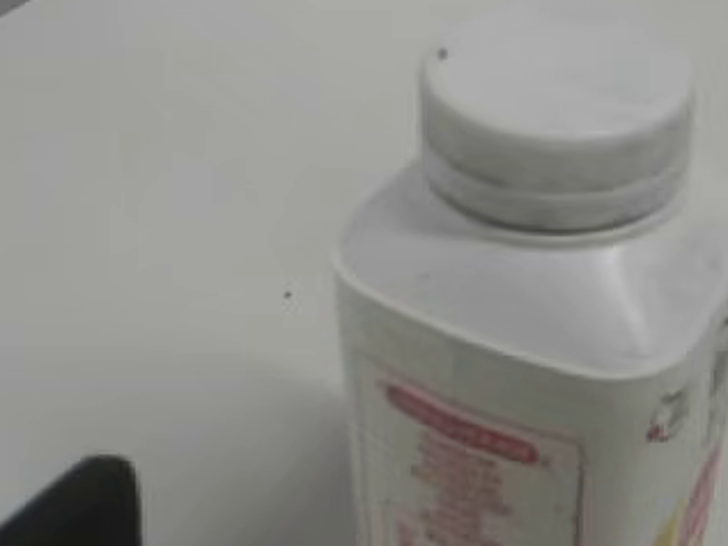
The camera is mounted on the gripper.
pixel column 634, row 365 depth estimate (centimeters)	15.0
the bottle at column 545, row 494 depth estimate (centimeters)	16.8
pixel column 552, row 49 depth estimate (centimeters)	16.1
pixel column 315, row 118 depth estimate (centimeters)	35.4
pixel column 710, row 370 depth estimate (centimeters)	16.8
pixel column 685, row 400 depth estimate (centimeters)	16.0
